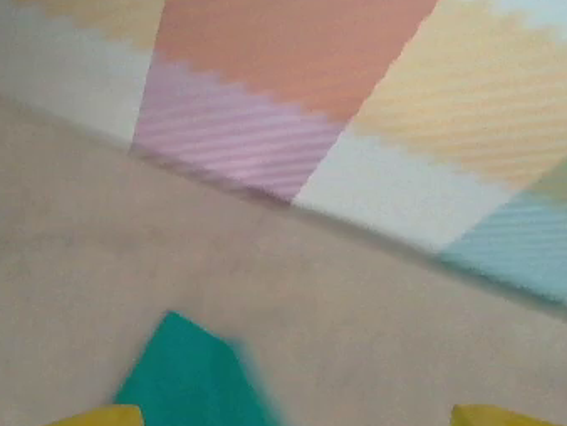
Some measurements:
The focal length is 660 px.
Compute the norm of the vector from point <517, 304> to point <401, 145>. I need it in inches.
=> 5.5 in
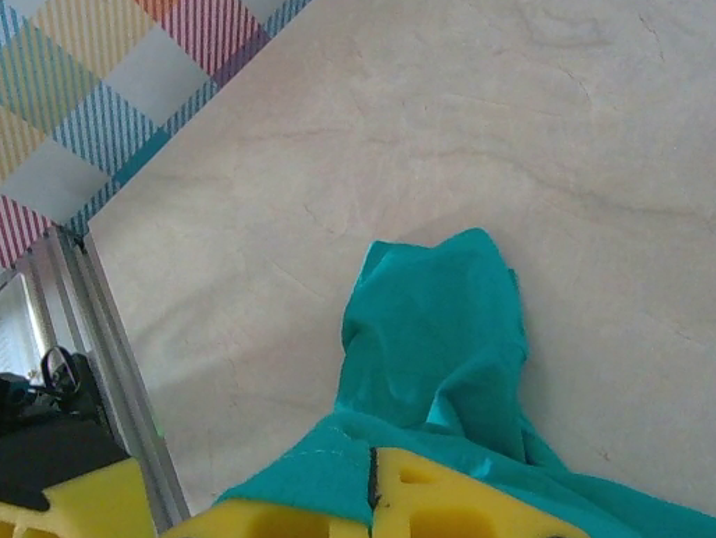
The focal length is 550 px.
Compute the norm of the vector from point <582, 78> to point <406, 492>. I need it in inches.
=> 15.8 in
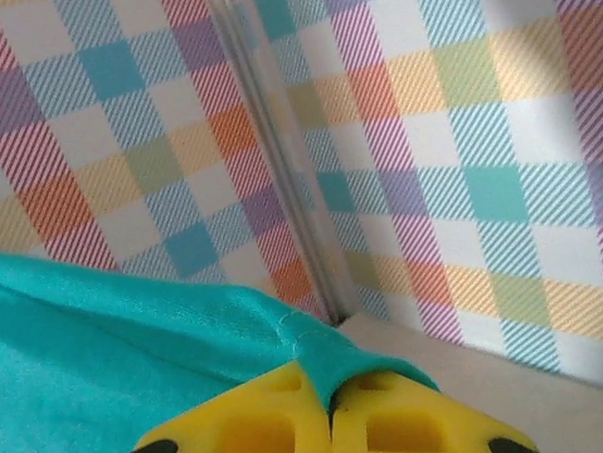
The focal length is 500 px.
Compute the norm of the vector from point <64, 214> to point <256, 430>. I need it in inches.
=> 32.4 in
